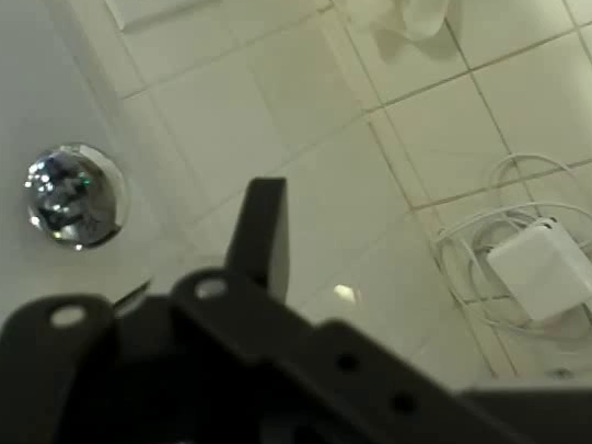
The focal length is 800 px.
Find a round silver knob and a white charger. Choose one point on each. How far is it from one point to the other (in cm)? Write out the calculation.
Round silver knob: at (76, 185), depth ≈ 23.0 cm
White charger: at (548, 273), depth ≈ 72.2 cm
Offset across the image ≈ 28.4 cm
Depth offset = 72.2 − 23.0 = 49.2 cm
Distance = √(offset across the image² + depth offset²) = √(28.4² + 49.2²) = 56.8 cm
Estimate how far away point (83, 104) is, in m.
0.255
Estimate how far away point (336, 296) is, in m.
0.721
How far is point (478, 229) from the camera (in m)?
0.785
